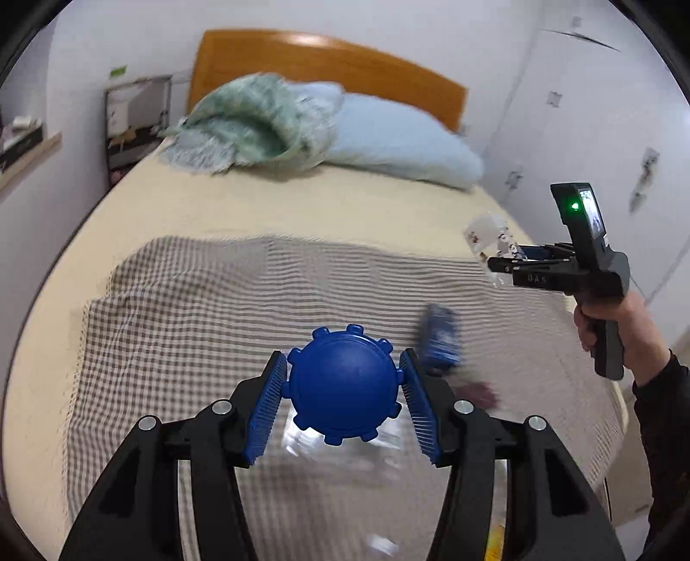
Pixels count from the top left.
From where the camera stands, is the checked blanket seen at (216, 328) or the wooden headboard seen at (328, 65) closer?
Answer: The checked blanket, by the look of it.
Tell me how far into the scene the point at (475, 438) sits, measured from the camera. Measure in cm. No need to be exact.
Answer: It's about 6 centimeters away.
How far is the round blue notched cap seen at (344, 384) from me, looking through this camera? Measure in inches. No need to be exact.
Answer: Depth: 4 inches.
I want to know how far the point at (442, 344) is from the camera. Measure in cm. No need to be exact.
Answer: It's roughly 44 centimeters from the lens.
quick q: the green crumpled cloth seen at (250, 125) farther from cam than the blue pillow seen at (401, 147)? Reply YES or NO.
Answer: NO
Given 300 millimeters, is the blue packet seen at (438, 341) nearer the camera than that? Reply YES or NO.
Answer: NO
